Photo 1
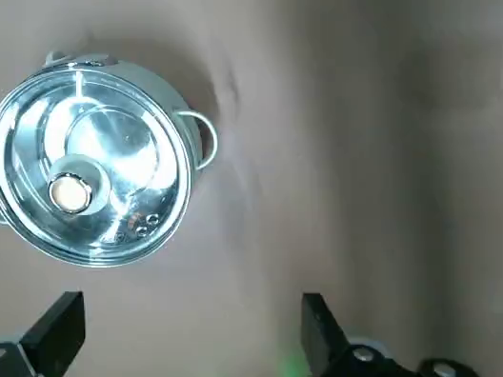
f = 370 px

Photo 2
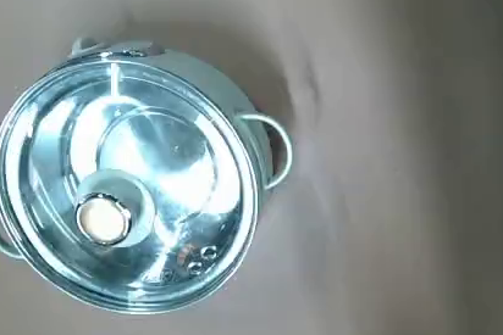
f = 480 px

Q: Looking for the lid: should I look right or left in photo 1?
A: left
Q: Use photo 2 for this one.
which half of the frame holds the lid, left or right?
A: left
